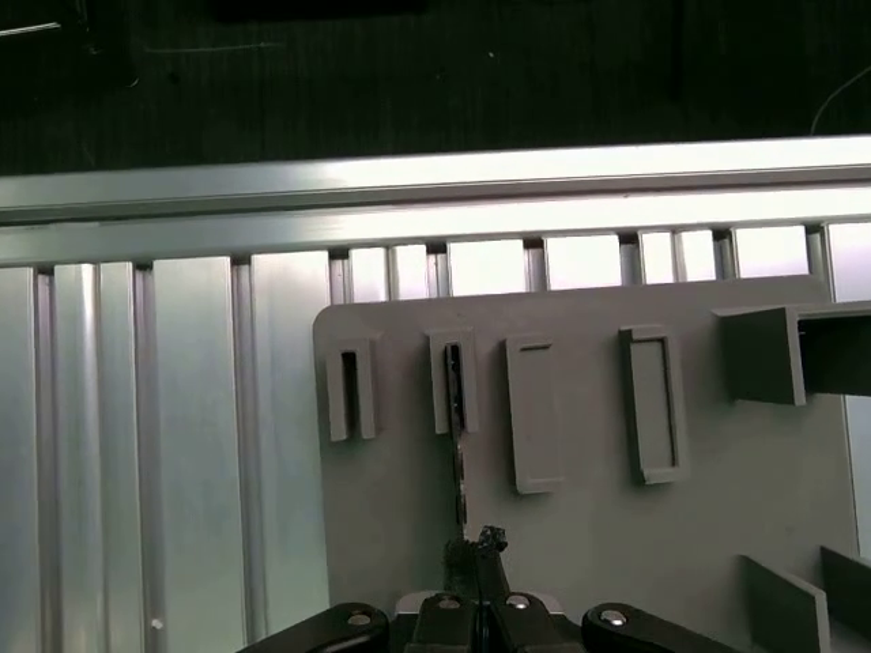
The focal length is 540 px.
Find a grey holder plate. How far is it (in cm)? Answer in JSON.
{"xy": [630, 482], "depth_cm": 20.9}
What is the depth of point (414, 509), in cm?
20.7
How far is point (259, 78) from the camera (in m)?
1.04
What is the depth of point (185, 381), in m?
0.21
